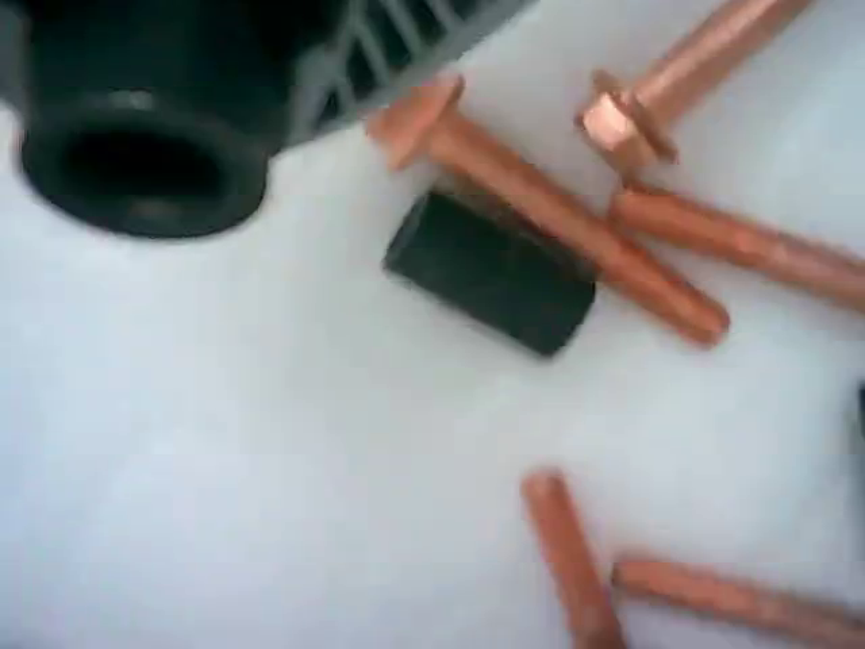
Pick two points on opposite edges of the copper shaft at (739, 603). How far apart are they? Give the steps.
Physical size: about 1.5 cm
Edge pixels: (735, 622), (745, 583)
Size in pixels = sqrt((745 - 735)^2 + (622 - 583)^2) = 40 px
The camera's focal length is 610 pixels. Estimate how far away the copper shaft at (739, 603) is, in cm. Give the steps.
Distance = focal length * physical size / size in pixels = 610 * 1.5 / 40 = 22.9 cm
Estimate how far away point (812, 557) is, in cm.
24.0
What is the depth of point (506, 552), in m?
0.227
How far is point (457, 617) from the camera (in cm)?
21.8
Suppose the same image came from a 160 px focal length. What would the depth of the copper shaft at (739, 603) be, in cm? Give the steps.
Distance = focal length * physical size / size in pixels = 160 * 1.5 / 40 = 6.0 cm
